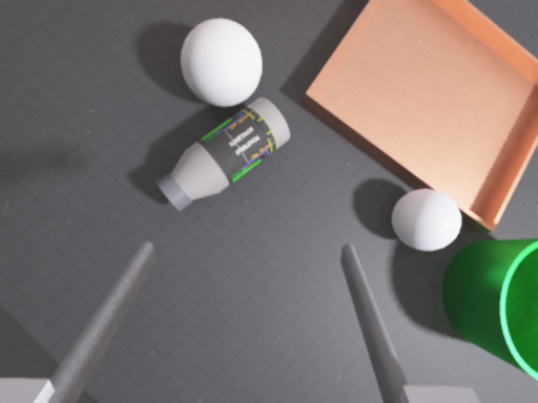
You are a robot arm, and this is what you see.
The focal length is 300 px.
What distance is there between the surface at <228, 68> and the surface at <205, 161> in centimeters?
7.1
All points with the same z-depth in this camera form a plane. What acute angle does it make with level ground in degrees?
11
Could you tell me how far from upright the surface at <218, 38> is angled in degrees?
82
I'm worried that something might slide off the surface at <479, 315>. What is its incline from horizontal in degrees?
85
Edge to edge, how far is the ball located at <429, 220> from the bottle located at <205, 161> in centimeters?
11.8
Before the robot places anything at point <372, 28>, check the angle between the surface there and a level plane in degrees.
0
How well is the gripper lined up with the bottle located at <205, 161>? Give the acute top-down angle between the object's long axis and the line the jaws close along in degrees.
39
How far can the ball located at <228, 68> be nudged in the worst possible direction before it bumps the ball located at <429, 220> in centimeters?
16.6
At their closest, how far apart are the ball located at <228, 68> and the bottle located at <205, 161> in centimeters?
0.6
